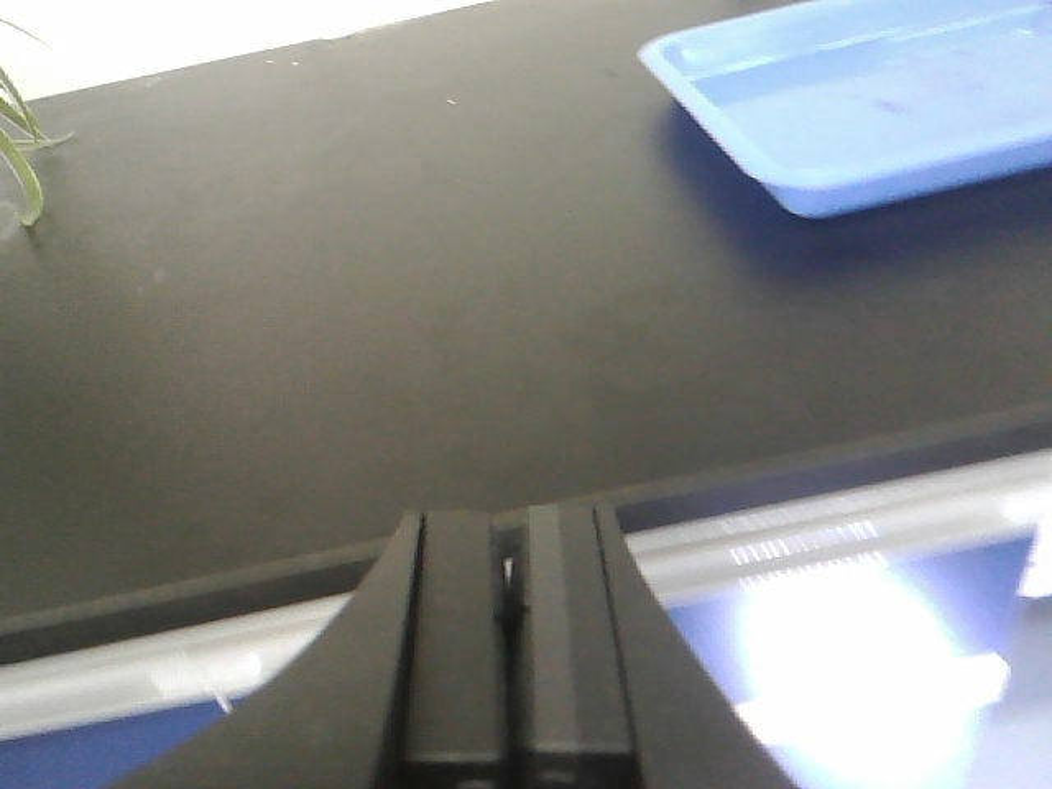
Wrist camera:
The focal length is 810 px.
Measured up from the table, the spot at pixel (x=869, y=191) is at 2 cm.
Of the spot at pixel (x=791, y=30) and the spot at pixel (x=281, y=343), the spot at pixel (x=281, y=343) is lower.
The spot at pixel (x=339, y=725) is 16 cm above the table.
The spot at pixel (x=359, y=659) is 15 cm above the table.
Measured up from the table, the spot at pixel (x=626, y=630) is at 14 cm.
